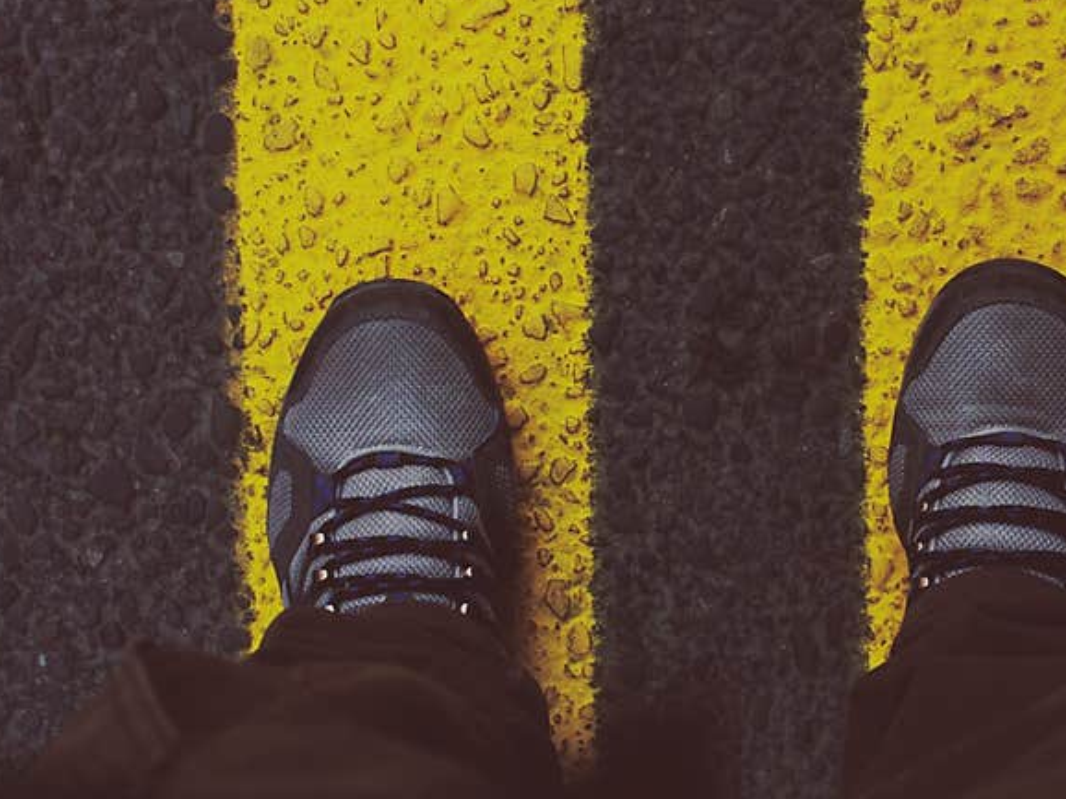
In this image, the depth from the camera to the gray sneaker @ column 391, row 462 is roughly 91.3 cm.
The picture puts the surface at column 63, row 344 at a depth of 88.9 cm.
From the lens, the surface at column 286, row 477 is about 89.1 cm away.
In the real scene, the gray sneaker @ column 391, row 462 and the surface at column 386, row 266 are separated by 9.2 cm, point to point.
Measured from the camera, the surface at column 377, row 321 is 88.4 cm away.
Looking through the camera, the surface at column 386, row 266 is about 88.5 cm away.
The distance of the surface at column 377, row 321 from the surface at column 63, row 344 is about 14.4 cm.
